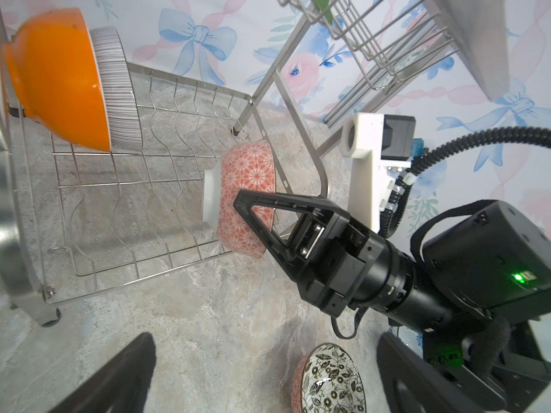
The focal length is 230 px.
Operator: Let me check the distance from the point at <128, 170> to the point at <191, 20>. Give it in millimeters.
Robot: 280 millimeters.
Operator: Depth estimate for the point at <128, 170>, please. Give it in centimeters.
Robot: 31.6 centimeters.
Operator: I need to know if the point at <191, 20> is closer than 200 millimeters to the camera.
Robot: Nope.
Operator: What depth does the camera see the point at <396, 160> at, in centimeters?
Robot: 18.1 centimeters.
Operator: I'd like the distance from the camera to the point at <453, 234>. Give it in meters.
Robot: 0.179 meters.
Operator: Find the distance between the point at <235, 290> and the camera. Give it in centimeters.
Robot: 33.5 centimeters.
